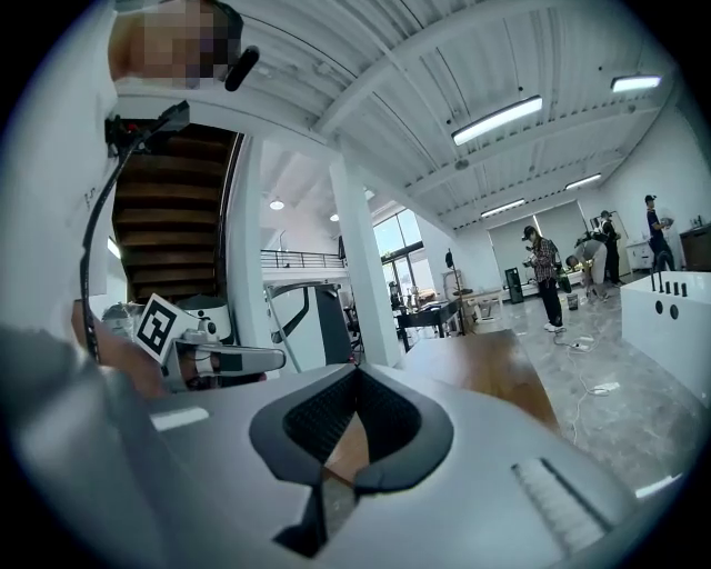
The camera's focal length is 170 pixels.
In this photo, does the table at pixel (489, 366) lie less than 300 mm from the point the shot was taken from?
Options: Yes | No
No
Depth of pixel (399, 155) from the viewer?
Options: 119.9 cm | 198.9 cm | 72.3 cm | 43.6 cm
198.9 cm
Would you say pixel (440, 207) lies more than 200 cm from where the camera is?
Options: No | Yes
Yes
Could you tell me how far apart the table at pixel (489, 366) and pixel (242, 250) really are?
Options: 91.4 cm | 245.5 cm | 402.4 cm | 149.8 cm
149.8 cm
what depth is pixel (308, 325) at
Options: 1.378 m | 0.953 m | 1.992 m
1.378 m
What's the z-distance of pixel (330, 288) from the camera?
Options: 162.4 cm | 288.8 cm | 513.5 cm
162.4 cm
